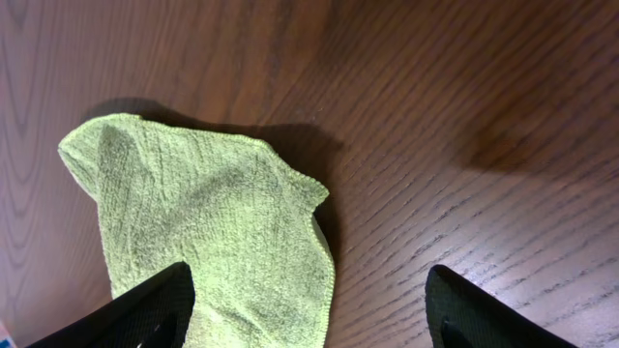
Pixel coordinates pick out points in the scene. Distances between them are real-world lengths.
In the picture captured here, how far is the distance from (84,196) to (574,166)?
0.383 m

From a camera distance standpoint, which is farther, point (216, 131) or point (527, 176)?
point (216, 131)

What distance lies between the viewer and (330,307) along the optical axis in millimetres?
179

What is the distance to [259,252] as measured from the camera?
19.2 centimetres

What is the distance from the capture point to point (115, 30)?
208mm

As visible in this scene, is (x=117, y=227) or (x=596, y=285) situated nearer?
(x=596, y=285)

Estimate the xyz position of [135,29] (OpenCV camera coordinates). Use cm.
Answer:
(-10.8, -9.1, 19.7)

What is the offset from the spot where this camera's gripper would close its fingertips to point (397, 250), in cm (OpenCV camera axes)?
(4.2, 0.1, 4.9)

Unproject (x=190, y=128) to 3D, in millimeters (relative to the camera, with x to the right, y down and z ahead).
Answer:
(-73, -28, 196)

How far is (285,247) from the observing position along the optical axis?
179 mm

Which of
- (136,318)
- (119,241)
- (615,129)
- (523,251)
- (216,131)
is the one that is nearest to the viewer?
(136,318)

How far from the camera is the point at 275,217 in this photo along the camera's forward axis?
0.175 meters

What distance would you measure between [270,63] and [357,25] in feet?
0.152

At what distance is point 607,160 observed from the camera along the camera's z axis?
95mm

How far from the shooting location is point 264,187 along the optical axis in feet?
0.555

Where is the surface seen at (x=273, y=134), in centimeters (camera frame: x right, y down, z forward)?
(-1.7, -1.9, 16.2)

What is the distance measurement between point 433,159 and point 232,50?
111mm

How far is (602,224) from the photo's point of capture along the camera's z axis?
0.101 m

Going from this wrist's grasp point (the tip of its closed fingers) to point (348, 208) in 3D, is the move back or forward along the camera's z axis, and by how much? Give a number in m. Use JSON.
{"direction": "forward", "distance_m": 0.056}

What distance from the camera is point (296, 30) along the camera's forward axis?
0.452ft

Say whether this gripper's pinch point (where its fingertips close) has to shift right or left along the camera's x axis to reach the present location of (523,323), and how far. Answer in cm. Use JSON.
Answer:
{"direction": "right", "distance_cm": 4.3}

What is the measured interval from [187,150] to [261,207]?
0.061m

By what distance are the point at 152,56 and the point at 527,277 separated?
0.226 meters

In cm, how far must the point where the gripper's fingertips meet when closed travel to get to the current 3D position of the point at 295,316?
10.1

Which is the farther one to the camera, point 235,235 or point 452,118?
point 235,235

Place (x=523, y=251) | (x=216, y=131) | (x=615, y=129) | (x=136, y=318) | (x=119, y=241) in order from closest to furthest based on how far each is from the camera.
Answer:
(x=136, y=318)
(x=615, y=129)
(x=523, y=251)
(x=216, y=131)
(x=119, y=241)

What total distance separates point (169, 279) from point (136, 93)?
0.179 metres
